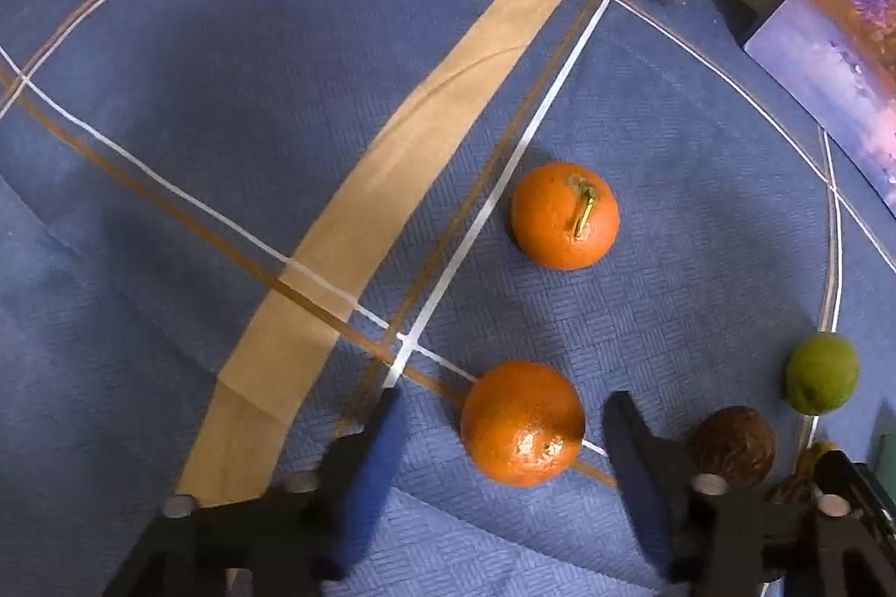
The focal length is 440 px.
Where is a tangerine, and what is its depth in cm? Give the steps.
Pixel: (524, 419)
Edges: (467, 451), (577, 394)
Size in pixels = √((577 - 467)² + (451 - 394)²) = 124 px
Real size ≈ 3.3 cm
Distance from the camera = focal length · real size / size in pixels = 440 · 3.3 / 124 = 11.7 cm
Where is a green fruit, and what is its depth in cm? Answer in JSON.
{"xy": [822, 370], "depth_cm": 15.3}
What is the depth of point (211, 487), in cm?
9.7
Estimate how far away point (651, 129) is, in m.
0.185
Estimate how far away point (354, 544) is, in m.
0.069
